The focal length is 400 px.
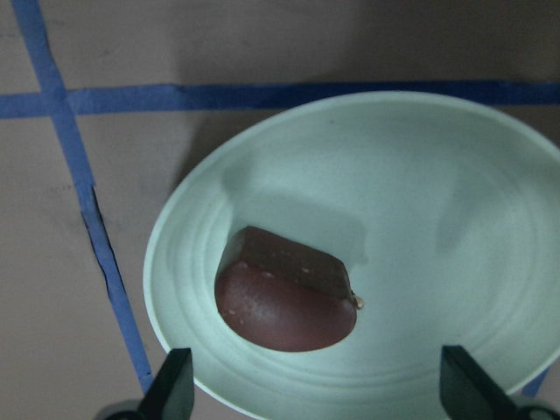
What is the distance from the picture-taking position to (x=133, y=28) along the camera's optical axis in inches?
5.79

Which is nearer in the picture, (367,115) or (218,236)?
(367,115)

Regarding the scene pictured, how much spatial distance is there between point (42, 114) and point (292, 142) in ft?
0.34

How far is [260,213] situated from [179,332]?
75 mm

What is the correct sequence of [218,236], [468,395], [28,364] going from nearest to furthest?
1. [468,395]
2. [218,236]
3. [28,364]

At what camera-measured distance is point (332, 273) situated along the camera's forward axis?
17.8 centimetres

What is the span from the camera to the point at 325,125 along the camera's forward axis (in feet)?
0.50

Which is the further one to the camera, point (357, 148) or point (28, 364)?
point (28, 364)

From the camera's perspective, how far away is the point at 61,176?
0.591 ft

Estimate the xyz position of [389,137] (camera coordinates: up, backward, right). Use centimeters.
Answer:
(2.8, -16.0, 4.2)

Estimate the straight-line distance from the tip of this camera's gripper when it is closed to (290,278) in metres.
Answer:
0.03

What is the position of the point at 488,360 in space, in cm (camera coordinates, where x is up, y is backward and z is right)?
(-8.1, -21.5, 10.9)

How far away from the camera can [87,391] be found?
265 mm

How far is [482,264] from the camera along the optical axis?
0.20m

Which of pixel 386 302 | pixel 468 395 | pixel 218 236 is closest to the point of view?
pixel 468 395

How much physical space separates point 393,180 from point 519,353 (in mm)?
116

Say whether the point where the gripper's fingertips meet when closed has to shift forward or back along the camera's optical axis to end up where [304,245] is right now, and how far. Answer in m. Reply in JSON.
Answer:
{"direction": "forward", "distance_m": 0.027}

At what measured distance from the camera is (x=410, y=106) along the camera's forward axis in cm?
13.6

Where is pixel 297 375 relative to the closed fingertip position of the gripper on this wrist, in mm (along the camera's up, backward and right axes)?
(-40, -78, -4)

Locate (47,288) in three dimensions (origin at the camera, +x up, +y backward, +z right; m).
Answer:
(-0.042, -0.216, -0.126)

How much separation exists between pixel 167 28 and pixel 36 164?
0.283 feet

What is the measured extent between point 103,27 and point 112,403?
0.780 feet

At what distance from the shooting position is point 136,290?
0.707ft

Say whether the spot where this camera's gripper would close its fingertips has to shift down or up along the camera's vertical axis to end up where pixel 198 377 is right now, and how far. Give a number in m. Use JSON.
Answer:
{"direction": "down", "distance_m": 0.030}

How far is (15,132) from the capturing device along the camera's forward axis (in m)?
0.17

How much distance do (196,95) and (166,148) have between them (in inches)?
1.06

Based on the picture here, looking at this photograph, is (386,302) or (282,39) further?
(386,302)
